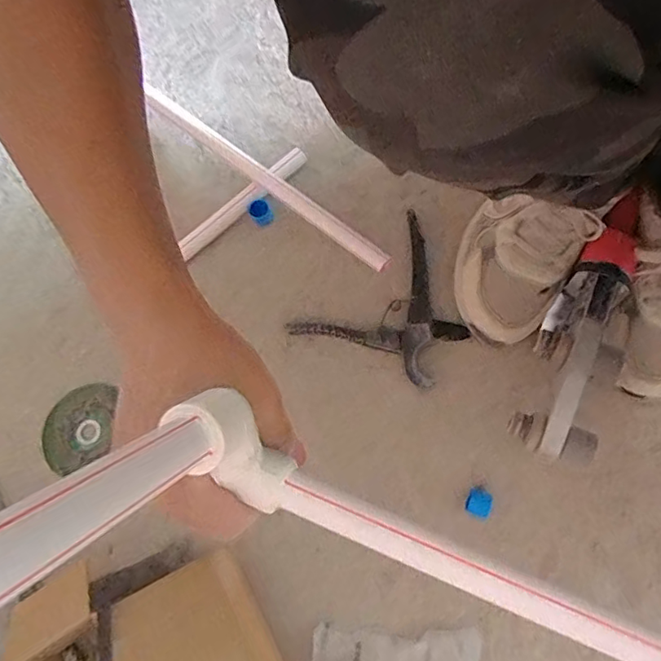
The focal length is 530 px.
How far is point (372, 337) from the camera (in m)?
0.552
